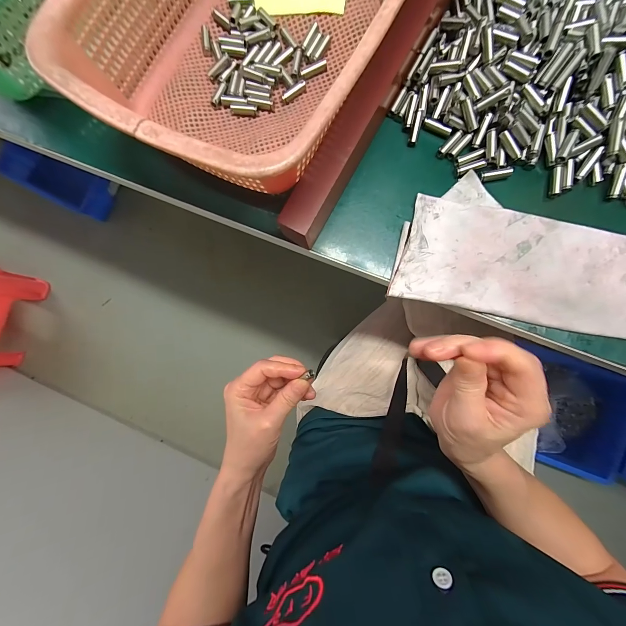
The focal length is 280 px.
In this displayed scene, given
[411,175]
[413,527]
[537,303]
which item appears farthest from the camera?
[411,175]

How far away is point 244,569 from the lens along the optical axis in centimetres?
26.6

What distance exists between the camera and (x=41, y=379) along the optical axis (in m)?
1.246

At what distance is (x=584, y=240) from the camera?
217mm

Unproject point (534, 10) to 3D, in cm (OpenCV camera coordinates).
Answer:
(17.5, -23.8, 21.9)

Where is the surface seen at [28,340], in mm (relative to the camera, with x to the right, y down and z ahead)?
(-1166, 112, 1141)

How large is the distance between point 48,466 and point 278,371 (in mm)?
695

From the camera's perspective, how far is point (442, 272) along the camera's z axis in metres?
0.231

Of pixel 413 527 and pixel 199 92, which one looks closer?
pixel 413 527

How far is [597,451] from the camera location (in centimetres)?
83.7

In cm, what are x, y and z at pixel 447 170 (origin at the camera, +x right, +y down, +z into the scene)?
(11.6, -12.3, 24.0)

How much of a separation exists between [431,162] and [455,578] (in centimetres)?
29.6

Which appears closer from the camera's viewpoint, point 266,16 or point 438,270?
point 438,270

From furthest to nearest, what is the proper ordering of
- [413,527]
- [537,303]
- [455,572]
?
[537,303] → [413,527] → [455,572]

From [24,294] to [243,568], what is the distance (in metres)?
1.361

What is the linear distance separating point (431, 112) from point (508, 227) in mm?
119

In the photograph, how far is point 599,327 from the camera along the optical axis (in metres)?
0.211

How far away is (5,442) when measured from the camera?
0.576 m

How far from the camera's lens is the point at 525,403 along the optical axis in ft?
0.558

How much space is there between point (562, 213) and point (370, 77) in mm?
190

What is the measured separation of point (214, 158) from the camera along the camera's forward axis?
0.542ft

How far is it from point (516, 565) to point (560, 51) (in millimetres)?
355

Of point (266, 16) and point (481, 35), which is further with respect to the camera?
point (266, 16)
